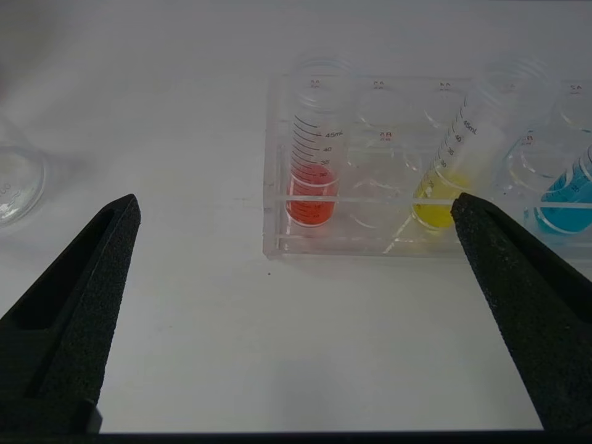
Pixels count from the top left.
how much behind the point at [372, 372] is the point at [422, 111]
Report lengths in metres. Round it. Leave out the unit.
0.08
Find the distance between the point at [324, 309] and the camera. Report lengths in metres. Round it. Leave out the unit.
0.24
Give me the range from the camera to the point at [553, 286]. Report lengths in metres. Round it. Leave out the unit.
0.09
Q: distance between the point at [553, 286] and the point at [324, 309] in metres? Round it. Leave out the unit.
0.17
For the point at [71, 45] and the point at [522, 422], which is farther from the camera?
point at [71, 45]
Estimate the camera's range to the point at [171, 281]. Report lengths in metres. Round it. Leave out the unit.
0.25
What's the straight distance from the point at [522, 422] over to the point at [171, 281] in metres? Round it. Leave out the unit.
0.21
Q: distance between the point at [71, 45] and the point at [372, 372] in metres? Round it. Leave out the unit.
0.36
